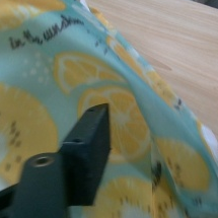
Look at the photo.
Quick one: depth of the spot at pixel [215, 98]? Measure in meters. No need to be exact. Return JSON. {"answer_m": 0.25}
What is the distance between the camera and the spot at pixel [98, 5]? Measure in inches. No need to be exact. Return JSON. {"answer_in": 17}
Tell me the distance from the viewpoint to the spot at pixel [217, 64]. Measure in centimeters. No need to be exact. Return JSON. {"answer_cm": 29}
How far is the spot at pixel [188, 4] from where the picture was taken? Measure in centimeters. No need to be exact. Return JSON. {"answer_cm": 39}
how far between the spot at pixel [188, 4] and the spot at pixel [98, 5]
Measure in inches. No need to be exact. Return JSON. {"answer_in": 7}
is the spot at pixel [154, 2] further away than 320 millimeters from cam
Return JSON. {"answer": true}
